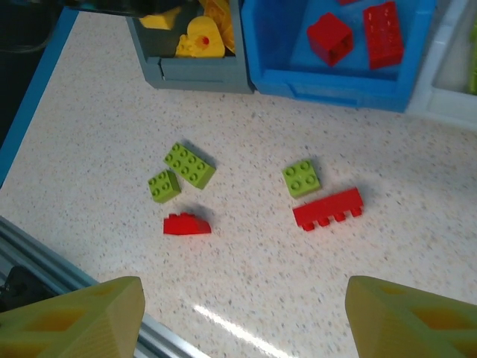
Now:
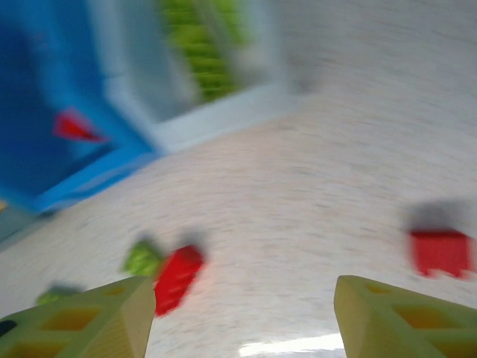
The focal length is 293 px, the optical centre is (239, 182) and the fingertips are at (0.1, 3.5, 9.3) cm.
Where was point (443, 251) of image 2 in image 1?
out of view
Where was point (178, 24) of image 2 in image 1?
out of view
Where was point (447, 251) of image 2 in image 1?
out of view
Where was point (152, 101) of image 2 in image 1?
[442, 64]
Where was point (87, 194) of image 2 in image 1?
[300, 95]
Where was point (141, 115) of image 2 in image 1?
[432, 69]
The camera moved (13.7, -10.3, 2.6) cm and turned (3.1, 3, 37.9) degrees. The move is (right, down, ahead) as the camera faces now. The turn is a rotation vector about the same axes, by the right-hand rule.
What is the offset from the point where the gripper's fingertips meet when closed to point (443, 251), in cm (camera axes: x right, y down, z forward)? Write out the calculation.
Same point in image 1: out of view, so can't triangulate
Estimated depth ≈ 16.9 cm
Right of the camera ≈ 11.9 cm
Down from the camera ≈ 4.1 cm
Offset = (right, down, depth) - fingertips = (11.9, 4.1, 16.9) - (0.1, 3.5, 9.3) = (11.8, 0.6, 7.6) cm
Between the fingers? no
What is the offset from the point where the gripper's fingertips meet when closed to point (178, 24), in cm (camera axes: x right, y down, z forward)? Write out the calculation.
Same point in image 1: out of view, so can't triangulate
Estimated depth ≈ 25.3 cm
Right of the camera = (x - centre x) · depth / focal length = (178 - 239) · 25.3 / 293 = -5.3 cm
Down from the camera = (y - centre y) · depth / focal length = (24 - 182) · 25.3 / 293 = -13.6 cm
Offset = (right, down, depth) - fingertips = (-5.3, -13.6, 25.3) - (0.1, 3.5, 9.3) = (-5.4, -17.1, 16.0) cm
Between the fingers? no
